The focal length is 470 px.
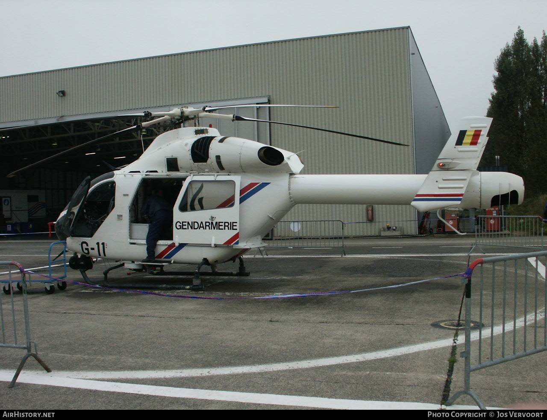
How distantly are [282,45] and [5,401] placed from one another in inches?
933

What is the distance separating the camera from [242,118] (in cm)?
938

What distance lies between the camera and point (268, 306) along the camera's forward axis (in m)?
7.88

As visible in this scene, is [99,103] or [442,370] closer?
[442,370]

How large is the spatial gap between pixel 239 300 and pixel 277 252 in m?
8.73

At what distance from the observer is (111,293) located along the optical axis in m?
9.68

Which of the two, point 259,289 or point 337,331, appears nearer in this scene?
point 337,331

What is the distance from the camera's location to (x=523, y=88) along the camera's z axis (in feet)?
149

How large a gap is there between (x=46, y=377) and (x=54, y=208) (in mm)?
46441

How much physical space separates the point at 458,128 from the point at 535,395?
17.2 ft

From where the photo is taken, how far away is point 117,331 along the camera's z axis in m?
6.62

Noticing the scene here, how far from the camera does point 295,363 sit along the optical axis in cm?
500

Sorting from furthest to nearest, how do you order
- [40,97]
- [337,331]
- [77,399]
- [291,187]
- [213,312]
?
[40,97]
[291,187]
[213,312]
[337,331]
[77,399]

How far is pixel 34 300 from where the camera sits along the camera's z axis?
29.8ft

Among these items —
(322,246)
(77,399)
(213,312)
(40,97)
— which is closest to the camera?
(77,399)

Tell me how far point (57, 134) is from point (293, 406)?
2914 cm

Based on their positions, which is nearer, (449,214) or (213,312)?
(213,312)

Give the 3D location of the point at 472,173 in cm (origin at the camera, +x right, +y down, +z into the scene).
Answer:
(352, -65, 832)

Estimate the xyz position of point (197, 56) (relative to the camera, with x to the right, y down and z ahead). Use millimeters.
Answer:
(-4294, -8649, 26500)

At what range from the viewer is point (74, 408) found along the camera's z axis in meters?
4.10

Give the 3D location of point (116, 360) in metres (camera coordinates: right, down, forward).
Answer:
(-1.79, 1.72, 5.36)

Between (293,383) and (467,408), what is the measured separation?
5.00 ft

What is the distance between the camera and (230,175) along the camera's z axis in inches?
372
